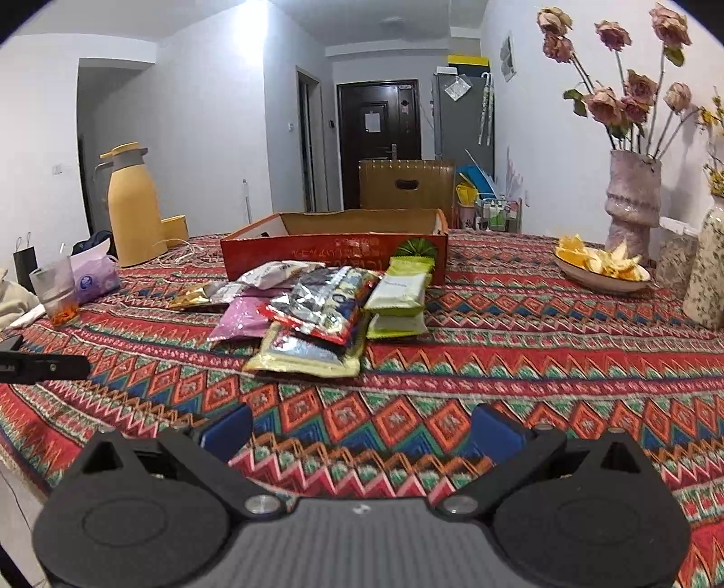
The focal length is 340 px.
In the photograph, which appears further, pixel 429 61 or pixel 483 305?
pixel 429 61

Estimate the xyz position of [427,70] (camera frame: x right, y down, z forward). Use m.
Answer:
(0.905, -3.640, 3.690)

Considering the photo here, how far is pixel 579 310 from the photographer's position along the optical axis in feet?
1.193

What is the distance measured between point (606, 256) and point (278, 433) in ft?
1.733

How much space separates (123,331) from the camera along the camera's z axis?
1.213 ft

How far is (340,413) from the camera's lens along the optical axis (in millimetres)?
237

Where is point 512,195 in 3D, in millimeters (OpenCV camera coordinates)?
(1055, -933, 2091)

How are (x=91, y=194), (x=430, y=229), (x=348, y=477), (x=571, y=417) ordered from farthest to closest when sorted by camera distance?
(x=91, y=194), (x=430, y=229), (x=571, y=417), (x=348, y=477)

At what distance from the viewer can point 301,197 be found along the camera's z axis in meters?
3.534

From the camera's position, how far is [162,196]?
2988 mm

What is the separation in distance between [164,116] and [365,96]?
285.5 centimetres

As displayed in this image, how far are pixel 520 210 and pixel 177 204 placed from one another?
3228mm

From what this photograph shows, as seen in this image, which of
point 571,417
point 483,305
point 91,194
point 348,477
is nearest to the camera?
point 348,477

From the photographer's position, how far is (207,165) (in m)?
2.752

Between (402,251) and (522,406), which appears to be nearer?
(522,406)

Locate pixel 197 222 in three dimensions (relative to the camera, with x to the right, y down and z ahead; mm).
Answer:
(-1728, -1081, 3062)

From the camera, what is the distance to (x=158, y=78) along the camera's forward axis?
7.636ft

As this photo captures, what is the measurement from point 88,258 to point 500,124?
2920mm

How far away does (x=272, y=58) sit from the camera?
2.330 metres

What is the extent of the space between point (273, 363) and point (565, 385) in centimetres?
24.6

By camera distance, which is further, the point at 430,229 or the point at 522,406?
the point at 430,229

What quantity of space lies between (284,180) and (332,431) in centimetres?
331.6

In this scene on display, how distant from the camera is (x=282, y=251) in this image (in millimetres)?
457
